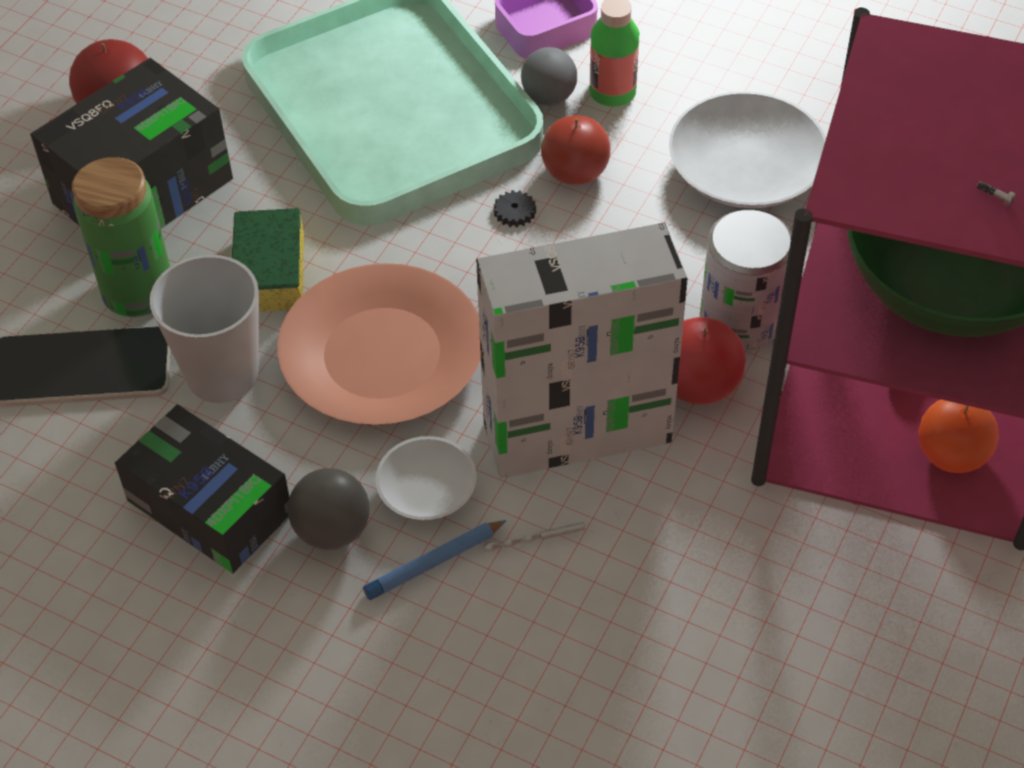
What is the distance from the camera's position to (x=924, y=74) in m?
1.317

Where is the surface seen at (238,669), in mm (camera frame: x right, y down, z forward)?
(-215, 225, 1391)

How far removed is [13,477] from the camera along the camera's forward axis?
150.5 cm

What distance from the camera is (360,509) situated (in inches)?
56.02

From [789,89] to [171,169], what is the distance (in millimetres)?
620

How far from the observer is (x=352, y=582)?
143.8 cm

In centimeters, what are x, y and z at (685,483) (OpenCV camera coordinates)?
(14.7, 8.4, 149.2)

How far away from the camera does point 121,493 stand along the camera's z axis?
4.901ft

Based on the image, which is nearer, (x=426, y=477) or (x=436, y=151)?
(x=426, y=477)

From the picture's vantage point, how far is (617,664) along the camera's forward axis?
1.389m

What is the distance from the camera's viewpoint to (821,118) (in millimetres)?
1755

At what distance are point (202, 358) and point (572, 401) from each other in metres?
0.315

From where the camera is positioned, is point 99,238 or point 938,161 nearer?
point 938,161

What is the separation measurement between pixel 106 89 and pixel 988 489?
2.882 feet

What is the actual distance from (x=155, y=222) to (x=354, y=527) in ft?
1.117

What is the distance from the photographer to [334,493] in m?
1.412

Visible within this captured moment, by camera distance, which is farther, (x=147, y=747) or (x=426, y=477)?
(x=426, y=477)
